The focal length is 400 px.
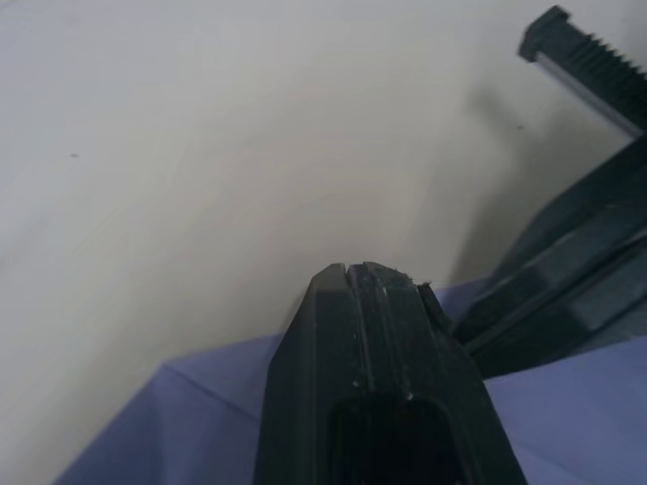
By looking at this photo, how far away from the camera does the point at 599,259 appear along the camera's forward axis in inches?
2.86

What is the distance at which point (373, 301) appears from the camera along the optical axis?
0.069 m

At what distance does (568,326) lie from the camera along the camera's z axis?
2.88 inches

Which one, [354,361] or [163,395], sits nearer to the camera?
[354,361]

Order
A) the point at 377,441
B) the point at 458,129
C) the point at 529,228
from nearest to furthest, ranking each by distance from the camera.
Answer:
the point at 377,441 → the point at 529,228 → the point at 458,129

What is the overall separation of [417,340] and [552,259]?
0.114 feet

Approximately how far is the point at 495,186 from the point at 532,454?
0.083 meters

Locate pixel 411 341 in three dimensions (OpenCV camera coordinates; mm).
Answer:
(14, 16, 62)

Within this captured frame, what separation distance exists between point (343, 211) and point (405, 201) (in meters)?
0.022

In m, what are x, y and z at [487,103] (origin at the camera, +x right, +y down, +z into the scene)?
(0.065, -0.055, 0.157)

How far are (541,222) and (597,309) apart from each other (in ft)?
0.076

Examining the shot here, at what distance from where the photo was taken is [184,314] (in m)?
0.107

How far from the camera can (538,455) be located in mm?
89

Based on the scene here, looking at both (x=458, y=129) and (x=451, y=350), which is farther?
(x=458, y=129)

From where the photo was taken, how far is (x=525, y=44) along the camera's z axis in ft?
0.385

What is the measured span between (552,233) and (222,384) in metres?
0.081

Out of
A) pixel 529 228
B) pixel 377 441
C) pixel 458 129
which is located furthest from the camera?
pixel 458 129

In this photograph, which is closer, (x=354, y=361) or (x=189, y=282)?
(x=354, y=361)

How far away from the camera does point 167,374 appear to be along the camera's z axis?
3.86 inches

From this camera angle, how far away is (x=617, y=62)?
108 mm

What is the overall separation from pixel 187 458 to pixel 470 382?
0.064 m

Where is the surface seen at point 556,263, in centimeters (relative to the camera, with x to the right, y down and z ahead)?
(4.4, 0.4, 7.5)

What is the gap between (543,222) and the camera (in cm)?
8.7
